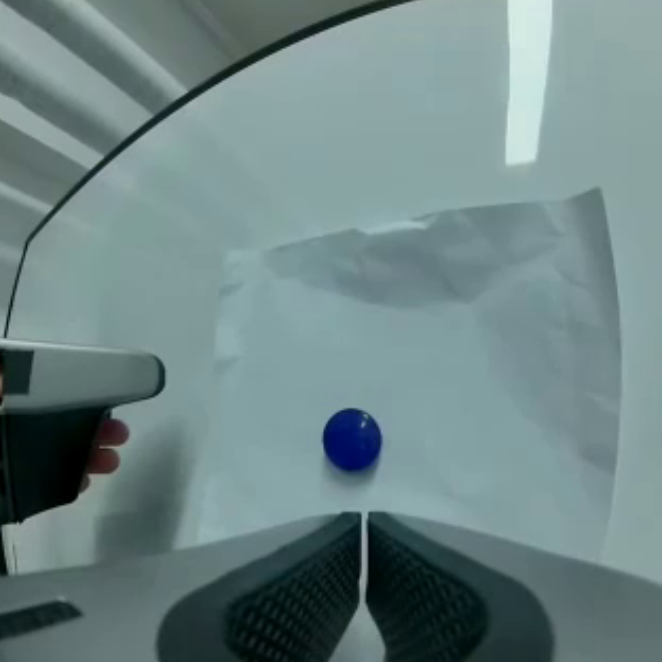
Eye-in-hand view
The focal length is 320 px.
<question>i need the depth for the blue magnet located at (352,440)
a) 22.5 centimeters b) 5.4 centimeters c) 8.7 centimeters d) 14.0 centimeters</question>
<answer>d) 14.0 centimeters</answer>
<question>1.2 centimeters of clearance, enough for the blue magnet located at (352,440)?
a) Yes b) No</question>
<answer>b) No</answer>
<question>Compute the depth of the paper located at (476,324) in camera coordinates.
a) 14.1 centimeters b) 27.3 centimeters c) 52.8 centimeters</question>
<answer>a) 14.1 centimeters</answer>
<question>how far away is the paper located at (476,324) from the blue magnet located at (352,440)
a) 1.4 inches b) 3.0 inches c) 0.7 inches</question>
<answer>b) 3.0 inches</answer>
